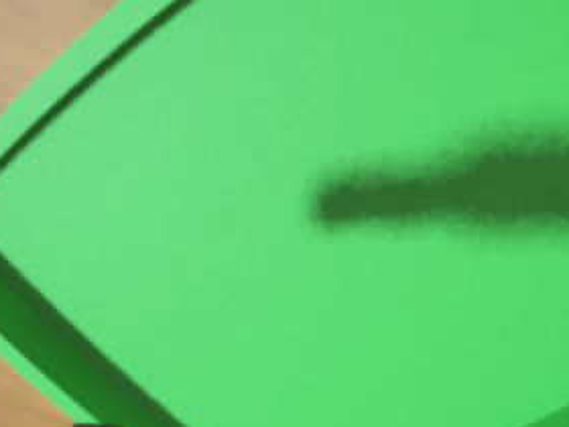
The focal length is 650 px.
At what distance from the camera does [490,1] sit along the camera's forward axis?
0.152m

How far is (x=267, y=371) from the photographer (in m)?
0.213

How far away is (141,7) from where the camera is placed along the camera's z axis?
141 mm

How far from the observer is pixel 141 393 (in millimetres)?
222

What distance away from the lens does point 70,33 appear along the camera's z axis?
0.167m

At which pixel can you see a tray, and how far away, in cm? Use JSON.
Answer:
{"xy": [362, 194], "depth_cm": 18.0}

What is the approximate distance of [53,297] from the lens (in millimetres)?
205

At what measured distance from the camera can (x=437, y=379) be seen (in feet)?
0.690
